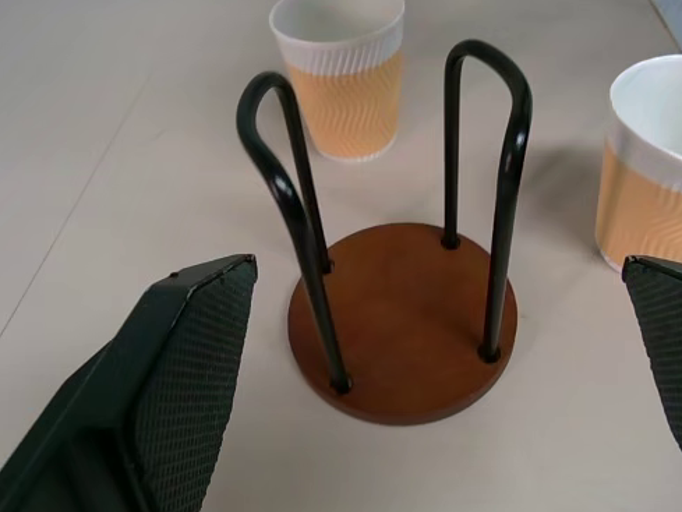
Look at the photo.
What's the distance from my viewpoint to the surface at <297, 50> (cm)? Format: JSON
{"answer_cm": 28.1}
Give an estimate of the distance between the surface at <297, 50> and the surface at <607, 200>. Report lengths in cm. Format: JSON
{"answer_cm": 17.0}
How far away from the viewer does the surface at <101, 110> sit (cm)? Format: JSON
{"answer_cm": 40.0}
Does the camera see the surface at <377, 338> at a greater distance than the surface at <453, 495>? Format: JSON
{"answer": true}
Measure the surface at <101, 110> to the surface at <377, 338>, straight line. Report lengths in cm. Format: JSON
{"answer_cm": 28.1}
